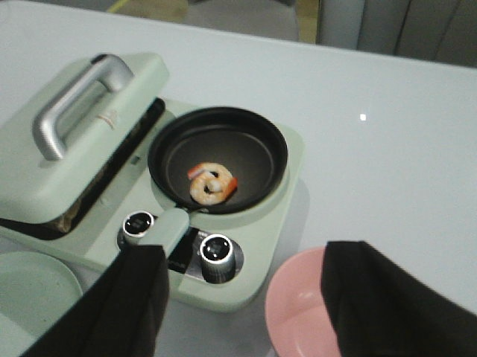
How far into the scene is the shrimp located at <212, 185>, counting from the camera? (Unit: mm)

411 mm

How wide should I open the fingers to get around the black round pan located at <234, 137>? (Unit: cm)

16.2 cm

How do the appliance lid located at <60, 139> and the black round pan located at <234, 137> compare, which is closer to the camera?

the appliance lid

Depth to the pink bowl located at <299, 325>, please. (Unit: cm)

35.2 cm

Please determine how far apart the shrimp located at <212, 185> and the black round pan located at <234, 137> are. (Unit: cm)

9.7 cm

